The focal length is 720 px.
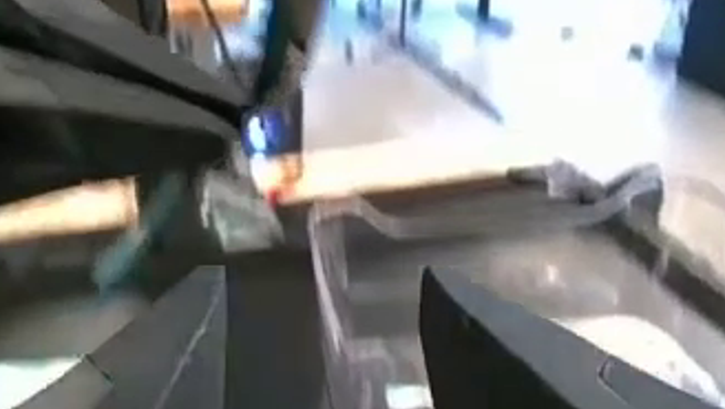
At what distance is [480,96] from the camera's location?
3.41m

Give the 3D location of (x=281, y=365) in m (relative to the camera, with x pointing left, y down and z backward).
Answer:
(0.054, 0.105, -0.470)

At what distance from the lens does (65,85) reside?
148 mm

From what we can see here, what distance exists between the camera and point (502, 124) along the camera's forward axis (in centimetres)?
309.6

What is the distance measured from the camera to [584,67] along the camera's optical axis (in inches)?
147.86

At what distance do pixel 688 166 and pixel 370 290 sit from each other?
2.48 meters

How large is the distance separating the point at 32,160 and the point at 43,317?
1.289ft

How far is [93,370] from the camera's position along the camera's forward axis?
0.228ft

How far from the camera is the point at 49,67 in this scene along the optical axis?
14.9 centimetres

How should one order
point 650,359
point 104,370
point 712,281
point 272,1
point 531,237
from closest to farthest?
point 104,370
point 272,1
point 650,359
point 712,281
point 531,237

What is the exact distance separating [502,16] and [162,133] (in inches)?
186.34

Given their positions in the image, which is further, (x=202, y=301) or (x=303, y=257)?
(x=303, y=257)

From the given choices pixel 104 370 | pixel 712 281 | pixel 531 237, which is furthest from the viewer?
pixel 531 237

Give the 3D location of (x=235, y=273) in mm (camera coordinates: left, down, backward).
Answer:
(102, 54, -565)

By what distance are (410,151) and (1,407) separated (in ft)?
1.56

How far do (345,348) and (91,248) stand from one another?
22.6cm

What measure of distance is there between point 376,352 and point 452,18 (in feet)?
14.36

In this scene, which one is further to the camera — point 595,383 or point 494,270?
point 494,270

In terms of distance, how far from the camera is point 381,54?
397.9cm

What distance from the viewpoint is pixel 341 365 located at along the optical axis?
470 millimetres

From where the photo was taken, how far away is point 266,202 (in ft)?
2.03

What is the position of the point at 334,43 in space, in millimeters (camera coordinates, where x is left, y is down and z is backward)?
(173, -950, -4205)

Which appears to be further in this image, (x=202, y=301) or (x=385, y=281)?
(x=385, y=281)
